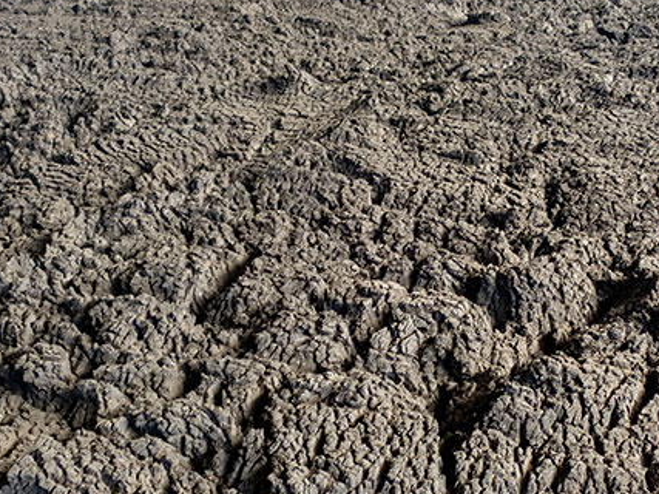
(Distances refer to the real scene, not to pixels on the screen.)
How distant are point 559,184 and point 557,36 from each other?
3.11 meters

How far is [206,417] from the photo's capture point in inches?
139

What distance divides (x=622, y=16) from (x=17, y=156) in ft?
16.4

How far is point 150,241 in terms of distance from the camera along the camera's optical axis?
488cm

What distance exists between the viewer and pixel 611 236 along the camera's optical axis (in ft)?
15.0

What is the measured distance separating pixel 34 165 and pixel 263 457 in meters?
2.92

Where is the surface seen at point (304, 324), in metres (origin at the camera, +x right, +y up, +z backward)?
(-0.09, -0.29, -4.02)

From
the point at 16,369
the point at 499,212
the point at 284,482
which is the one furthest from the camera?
the point at 499,212

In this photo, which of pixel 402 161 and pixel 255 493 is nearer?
pixel 255 493

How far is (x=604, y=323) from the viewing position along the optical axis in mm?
4001

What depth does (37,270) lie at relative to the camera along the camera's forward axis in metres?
4.63

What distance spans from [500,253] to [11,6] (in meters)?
5.63

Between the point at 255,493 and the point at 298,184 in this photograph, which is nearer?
the point at 255,493

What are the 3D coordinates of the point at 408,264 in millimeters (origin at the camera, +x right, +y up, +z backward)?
(323, -74, -4439)

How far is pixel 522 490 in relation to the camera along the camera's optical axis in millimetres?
3275

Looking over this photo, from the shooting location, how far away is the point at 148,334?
13.5 ft

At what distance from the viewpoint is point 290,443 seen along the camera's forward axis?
340 centimetres

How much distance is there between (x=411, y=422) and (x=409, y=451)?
5.1 inches

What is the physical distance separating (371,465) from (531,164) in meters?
2.40

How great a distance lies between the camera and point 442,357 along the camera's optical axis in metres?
3.87

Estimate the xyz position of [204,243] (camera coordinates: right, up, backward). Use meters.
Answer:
(-0.55, 0.02, -4.79)

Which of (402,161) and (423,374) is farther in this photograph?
(402,161)

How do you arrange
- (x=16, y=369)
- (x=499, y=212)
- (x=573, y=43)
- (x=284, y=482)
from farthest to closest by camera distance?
(x=573, y=43)
(x=499, y=212)
(x=16, y=369)
(x=284, y=482)
